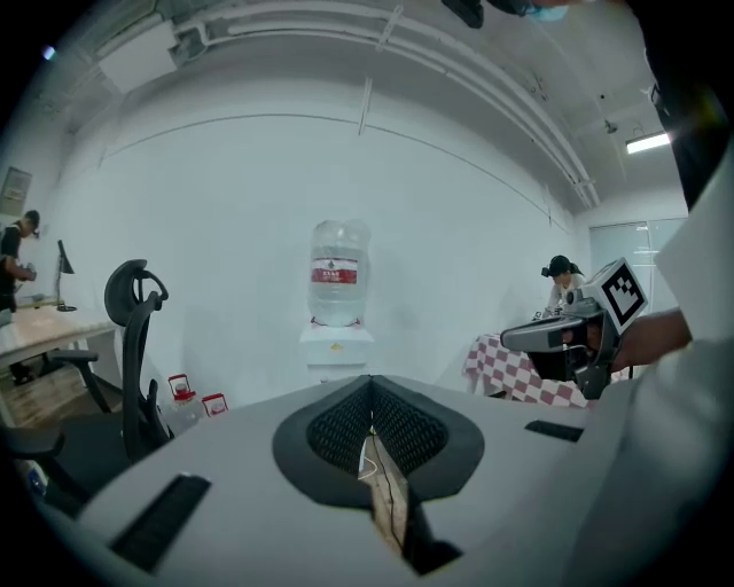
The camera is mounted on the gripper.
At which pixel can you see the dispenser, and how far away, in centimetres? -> (336, 351), 64.7 centimeters
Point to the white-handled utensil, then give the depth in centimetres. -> I can't see the white-handled utensil here.
